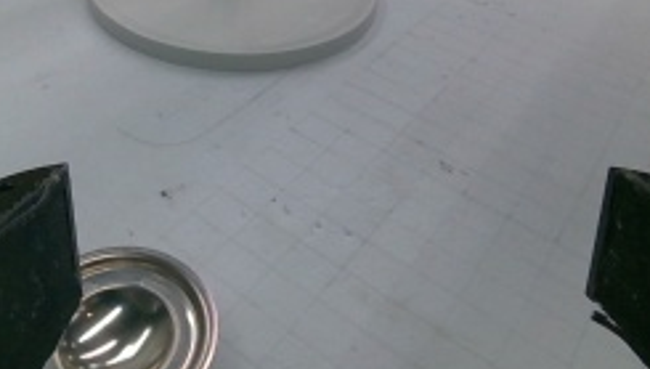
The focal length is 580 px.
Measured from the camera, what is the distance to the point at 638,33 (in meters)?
0.44

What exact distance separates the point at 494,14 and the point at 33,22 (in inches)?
12.87

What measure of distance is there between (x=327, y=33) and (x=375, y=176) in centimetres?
11.9

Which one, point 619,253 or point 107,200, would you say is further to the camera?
point 107,200

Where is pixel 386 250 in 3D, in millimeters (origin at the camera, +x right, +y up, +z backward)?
(27, -30, -267)

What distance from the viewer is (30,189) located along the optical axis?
7.7cm

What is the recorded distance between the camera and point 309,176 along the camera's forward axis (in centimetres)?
29.3

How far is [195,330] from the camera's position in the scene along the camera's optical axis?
21.6 cm

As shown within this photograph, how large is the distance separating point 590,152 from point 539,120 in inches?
1.30

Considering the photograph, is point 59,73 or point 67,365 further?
point 59,73

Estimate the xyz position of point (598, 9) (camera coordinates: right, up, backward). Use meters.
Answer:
(0.213, 0.138, -0.463)

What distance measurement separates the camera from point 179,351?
0.689 ft

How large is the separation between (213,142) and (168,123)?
28mm

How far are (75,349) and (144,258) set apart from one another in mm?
44

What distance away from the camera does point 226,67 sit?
0.34 meters

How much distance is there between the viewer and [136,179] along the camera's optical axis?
276 millimetres

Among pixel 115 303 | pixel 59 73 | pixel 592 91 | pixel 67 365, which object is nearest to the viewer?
pixel 67 365

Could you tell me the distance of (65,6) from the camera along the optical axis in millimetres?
374

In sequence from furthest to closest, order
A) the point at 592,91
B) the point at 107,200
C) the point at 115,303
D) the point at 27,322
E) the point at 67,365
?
1. the point at 592,91
2. the point at 107,200
3. the point at 115,303
4. the point at 67,365
5. the point at 27,322

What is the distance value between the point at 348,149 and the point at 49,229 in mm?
238

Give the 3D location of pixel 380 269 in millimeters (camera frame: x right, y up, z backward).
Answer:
(24, -37, -259)

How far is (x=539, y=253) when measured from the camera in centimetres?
27.9

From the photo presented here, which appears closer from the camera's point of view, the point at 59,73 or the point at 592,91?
the point at 59,73
